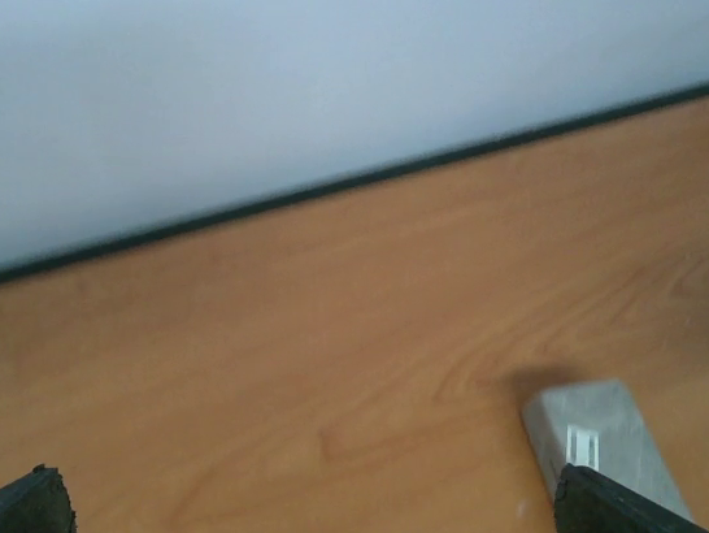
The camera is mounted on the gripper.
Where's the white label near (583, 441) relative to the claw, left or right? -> right
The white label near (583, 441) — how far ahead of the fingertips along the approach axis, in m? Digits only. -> 0.189
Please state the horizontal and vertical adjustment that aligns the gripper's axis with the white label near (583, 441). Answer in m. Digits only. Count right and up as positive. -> (0.176, -0.138)
